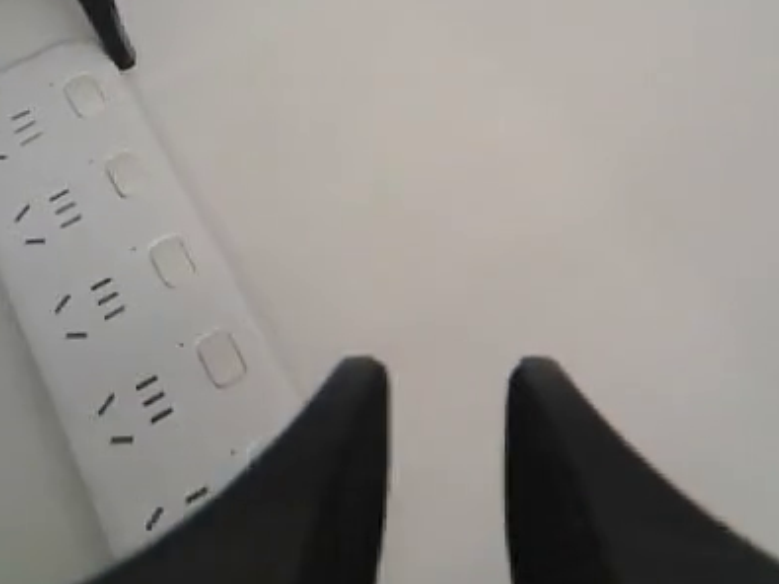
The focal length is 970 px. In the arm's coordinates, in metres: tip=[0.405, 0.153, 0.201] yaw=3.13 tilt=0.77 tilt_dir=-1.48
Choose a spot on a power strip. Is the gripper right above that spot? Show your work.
Power strip: at (166, 383)
Spot straight below the gripper: (486, 574)
Offset right in the picture: about -0.106 m
Offset up in the picture: about 0.058 m
Picture right, in the arm's axes = (cos(yaw), sin(yaw)) = (cos(3.13), sin(3.13)) = (-1.000, 0.012)
Picture up, in the arm's axes = (-sin(yaw), cos(yaw)) = (-0.012, -1.000)
Move = offset right * picture right + offset up * picture up = -0.106 * (-1.000, 0.012) + 0.058 * (-0.012, -1.000) = (0.105, -0.059) m
Target = tip + move = (0.405, 0.153) + (0.105, -0.059) = (0.510, 0.094) m
Length of the move = sqrt(0.105^2 + (-0.059)^2) = 0.120 m
Lined up (within 0.02 m)? 0.120 >= 0.02, so no
